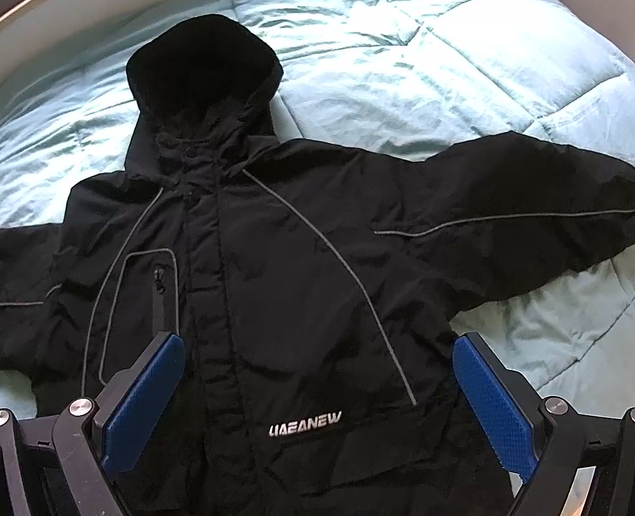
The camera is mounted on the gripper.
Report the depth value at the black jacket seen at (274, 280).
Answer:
Roughly 36.9 cm.
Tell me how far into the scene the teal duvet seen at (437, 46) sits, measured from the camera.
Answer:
Approximately 54.0 cm.
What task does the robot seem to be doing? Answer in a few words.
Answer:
Handling or folding a jacket
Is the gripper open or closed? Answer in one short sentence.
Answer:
The gripper is open.
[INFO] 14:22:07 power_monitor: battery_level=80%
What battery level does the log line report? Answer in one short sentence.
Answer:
The log line reports a battery level of 80%.
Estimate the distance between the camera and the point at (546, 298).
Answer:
That's 36.1 cm.
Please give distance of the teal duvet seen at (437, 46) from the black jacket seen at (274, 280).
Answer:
It comes to 56.7 cm.
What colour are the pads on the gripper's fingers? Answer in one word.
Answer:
Blue
